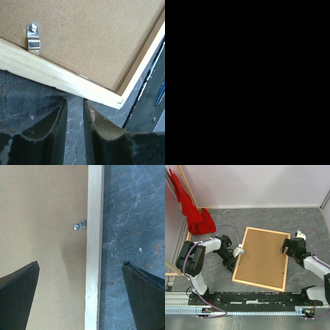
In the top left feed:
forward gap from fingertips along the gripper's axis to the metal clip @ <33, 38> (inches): 0.2
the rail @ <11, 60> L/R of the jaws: left
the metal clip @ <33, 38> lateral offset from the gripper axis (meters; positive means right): -0.026
